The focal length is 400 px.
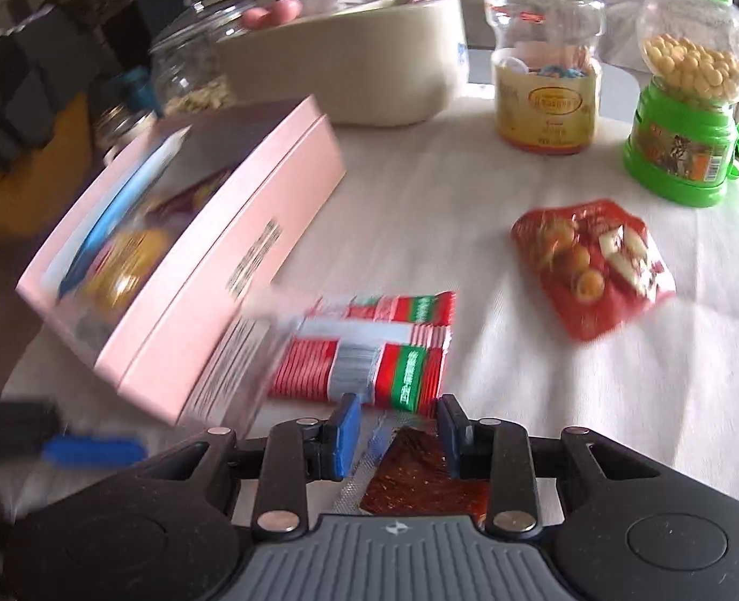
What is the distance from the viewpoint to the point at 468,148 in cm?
27.2

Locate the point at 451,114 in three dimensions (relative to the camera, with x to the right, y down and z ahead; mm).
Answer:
(66, -156, 304)

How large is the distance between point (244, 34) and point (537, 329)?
1.091 ft

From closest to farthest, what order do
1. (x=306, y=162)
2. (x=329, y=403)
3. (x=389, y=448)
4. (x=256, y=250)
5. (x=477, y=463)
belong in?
(x=477, y=463) → (x=389, y=448) → (x=329, y=403) → (x=256, y=250) → (x=306, y=162)

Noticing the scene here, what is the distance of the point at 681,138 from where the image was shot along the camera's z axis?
0.18m

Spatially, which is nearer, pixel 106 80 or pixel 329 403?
pixel 329 403

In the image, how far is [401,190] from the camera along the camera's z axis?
0.26 meters

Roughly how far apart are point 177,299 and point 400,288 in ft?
0.37

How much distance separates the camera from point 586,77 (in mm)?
205

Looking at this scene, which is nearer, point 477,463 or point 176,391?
point 477,463

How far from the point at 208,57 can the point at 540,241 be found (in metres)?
0.66

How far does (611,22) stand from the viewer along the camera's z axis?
81.7cm

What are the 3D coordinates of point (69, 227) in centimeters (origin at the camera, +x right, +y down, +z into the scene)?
(-25.5, -6.3, 26.5)

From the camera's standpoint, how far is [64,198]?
4.299 ft

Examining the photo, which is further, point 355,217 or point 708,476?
point 355,217

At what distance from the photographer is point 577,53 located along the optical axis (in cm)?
19.5

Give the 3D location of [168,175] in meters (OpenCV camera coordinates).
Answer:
(-0.199, -0.123, 0.347)

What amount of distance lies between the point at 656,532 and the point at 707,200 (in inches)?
9.84

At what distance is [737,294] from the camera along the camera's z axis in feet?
0.50

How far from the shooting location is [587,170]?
23.3cm

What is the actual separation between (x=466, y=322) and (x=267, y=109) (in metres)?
0.19

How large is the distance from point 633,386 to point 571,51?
0.20 metres

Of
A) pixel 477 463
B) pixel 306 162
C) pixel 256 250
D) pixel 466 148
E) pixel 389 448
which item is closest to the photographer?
pixel 477 463
